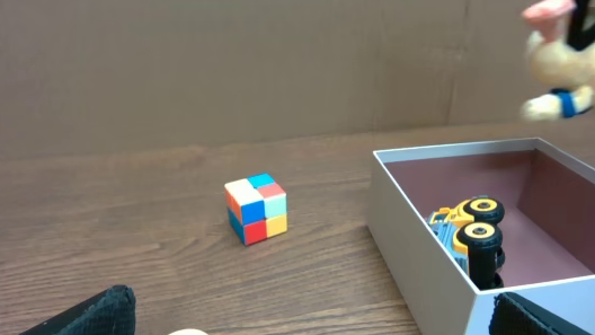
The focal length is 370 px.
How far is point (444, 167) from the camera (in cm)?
38.8
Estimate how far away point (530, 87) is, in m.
0.67
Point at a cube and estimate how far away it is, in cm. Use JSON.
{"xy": [255, 194], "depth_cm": 37.1}
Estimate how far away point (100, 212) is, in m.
0.43
